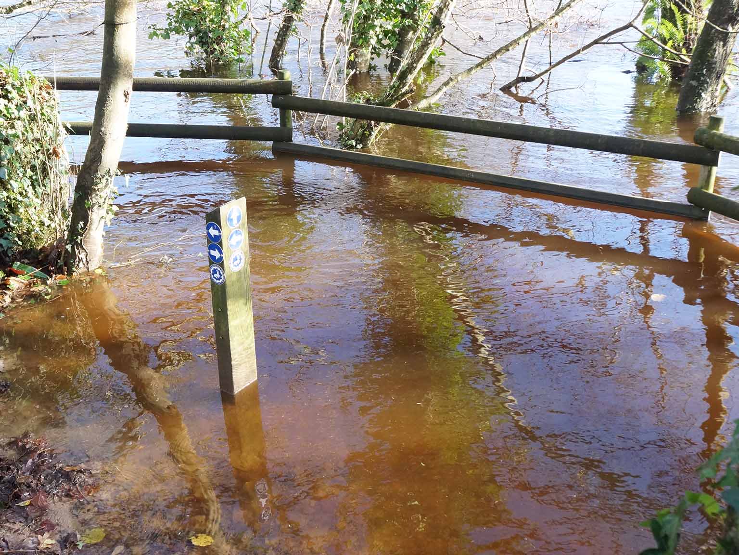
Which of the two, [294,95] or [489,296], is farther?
[294,95]

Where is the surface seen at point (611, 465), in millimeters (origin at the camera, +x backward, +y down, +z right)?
(-3618, 1010, 1300)

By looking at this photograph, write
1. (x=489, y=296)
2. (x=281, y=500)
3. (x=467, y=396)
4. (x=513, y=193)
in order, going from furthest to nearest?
(x=513, y=193), (x=489, y=296), (x=467, y=396), (x=281, y=500)

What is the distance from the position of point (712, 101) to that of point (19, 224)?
11.5 metres

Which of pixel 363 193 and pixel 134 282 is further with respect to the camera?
pixel 363 193

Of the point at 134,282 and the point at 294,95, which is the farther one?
the point at 294,95

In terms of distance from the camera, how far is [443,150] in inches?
408

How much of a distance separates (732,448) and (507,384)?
2.44 meters

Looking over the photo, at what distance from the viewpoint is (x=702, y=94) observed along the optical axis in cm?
1203

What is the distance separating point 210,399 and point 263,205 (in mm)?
3793

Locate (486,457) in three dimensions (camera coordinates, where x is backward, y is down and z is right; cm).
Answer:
(-372, 99, 64)

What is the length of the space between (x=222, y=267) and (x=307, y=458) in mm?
1166

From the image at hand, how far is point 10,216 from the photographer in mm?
5841

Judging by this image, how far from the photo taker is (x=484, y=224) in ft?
23.5

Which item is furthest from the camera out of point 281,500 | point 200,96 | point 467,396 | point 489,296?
point 200,96

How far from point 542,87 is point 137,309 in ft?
38.5

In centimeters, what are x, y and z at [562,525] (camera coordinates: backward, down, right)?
(-323, 118, 92)

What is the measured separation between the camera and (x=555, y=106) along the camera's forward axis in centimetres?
1320

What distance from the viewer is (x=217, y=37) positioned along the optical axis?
16.0 m

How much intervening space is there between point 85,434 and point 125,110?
2933 millimetres

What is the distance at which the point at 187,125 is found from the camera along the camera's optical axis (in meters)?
9.94

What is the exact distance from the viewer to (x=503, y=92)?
14378mm

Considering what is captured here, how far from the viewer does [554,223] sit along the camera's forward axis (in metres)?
7.21
